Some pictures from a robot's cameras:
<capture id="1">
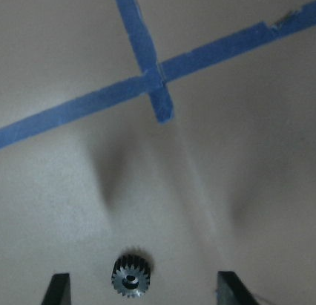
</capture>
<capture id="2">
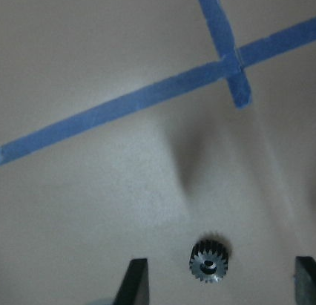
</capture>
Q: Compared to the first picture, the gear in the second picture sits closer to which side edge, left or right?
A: right
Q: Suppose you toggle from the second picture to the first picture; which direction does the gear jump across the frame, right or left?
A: left
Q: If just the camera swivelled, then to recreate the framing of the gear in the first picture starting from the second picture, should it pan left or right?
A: right
